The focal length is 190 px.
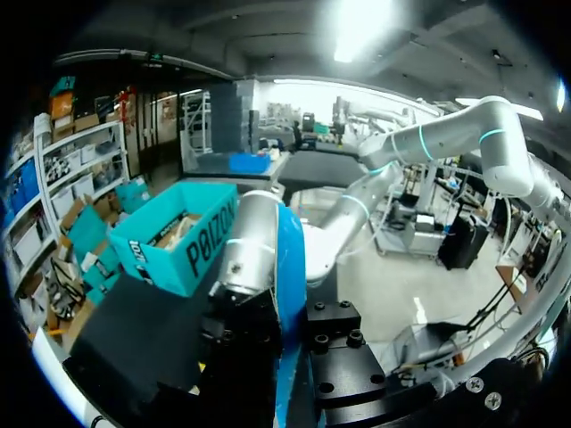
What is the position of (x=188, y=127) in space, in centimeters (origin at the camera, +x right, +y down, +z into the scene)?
(-244.3, -221.0, 364.4)

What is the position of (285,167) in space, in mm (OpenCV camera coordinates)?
(-49, -448, 1579)

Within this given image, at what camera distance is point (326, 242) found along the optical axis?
420 mm

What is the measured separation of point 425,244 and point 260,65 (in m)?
5.020

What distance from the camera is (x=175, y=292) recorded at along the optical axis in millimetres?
406

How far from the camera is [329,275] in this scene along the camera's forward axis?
21.28 inches

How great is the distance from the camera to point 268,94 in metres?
3.955

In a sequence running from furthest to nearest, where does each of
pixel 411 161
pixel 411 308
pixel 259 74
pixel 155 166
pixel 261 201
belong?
pixel 259 74 > pixel 155 166 > pixel 411 308 > pixel 411 161 > pixel 261 201

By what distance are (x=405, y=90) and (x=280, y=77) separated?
10.187 ft

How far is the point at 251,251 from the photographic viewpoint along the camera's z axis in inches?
12.23

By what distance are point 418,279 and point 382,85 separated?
4319 millimetres

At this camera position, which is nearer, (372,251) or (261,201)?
(261,201)

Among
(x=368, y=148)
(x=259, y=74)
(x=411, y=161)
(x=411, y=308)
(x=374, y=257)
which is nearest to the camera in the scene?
(x=411, y=161)

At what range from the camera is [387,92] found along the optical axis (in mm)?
3320

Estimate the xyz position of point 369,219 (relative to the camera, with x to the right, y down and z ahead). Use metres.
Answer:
(1.011, 0.006, 2.271)

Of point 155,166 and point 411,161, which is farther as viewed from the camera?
point 155,166

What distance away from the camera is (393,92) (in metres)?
3.277

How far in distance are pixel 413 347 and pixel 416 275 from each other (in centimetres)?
107.2

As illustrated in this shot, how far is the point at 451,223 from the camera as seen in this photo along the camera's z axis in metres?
1.449

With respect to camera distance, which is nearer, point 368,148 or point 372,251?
point 368,148

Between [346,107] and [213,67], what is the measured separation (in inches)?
150.08

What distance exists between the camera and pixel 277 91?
388.2cm

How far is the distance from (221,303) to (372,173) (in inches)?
19.70
